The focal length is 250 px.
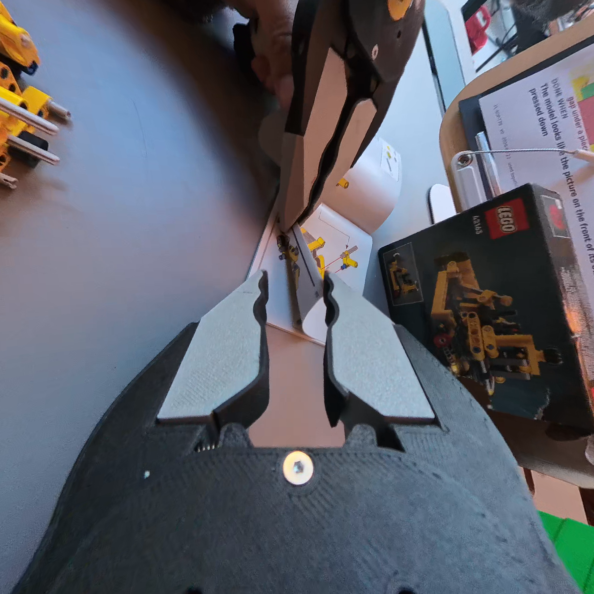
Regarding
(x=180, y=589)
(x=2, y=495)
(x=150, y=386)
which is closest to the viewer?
(x=180, y=589)

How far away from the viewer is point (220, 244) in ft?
0.558

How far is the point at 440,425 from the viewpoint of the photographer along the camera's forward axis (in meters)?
0.062

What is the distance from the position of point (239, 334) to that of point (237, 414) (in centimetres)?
2.9

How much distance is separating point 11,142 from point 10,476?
0.147 meters

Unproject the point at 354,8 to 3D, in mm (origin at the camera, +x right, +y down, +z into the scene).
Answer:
(27, -138, 119)

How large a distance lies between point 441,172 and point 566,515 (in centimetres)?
54.1

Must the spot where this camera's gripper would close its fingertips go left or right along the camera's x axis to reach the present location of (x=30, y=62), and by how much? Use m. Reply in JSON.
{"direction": "left", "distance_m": 0.119}

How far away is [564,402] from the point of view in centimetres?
14.0

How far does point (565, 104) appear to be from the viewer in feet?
0.653

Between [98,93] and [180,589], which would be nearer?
[180,589]

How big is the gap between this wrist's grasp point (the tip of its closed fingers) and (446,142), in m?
0.218

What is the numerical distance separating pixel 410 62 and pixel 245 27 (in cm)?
29.6

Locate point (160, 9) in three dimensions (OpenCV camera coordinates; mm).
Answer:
(-96, -203, 176)

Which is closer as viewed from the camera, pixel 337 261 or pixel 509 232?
pixel 509 232

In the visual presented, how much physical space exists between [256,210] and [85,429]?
0.163 m

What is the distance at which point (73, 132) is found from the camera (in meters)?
0.138

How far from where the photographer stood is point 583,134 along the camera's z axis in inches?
7.69

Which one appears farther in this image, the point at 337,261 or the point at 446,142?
the point at 446,142

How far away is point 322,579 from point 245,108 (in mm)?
256

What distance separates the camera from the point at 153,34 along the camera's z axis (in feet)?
0.557

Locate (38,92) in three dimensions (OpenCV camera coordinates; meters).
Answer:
(-0.131, -0.104, 0.126)

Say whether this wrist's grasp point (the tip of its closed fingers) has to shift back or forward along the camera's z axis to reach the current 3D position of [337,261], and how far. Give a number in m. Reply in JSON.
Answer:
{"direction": "forward", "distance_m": 0.066}

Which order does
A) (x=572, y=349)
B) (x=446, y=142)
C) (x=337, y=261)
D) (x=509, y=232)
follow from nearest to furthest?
(x=572, y=349)
(x=509, y=232)
(x=337, y=261)
(x=446, y=142)

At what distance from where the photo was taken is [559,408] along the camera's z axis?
141mm

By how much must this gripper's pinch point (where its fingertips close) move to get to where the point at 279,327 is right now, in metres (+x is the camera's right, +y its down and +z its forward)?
(-0.012, 0.036, 0.029)

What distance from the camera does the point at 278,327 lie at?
181 mm
